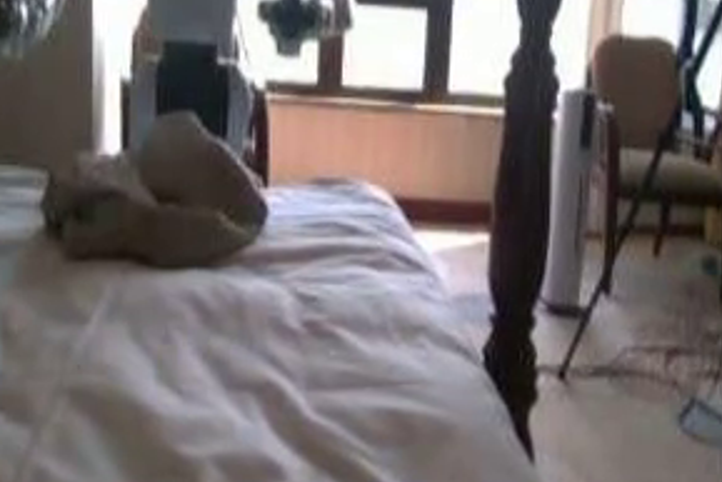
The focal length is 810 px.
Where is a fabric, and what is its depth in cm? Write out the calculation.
Pixel: (98, 208)
Edges: (66, 248), (242, 163)
Size in the image = sqrt((242 - 66)**2 + (248 - 163)**2) = 195 px
True size ~ 29.1 cm
Distance = focal length * true size / size in the image = 810 * 29.1 / 195 = 120.9 cm
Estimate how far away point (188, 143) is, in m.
1.368
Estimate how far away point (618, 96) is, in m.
4.114
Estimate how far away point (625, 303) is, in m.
3.415
